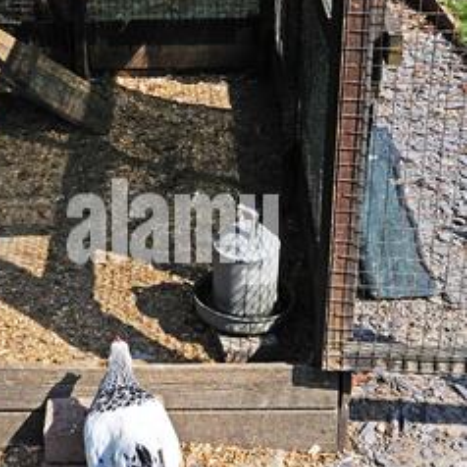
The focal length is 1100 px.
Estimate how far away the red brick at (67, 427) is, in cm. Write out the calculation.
Edges: (66, 397), (62, 464)
Actual span ≈ 23.0 cm
Span in pixels = √((66 - 62)² + (464 - 397)²) = 67 px
Distance = focal length × actual span / span in pixels = 1100 × 23.0 / 67 = 377.6 cm
